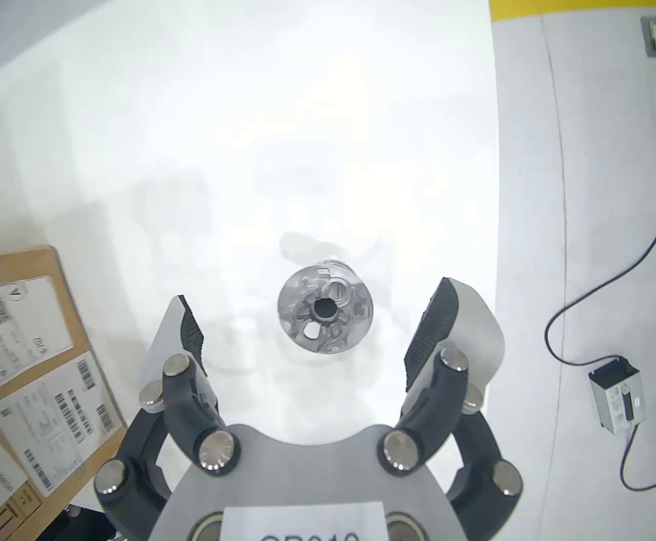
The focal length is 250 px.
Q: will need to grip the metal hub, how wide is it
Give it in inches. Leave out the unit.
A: 2.2
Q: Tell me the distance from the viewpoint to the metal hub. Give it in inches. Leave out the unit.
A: 6.1
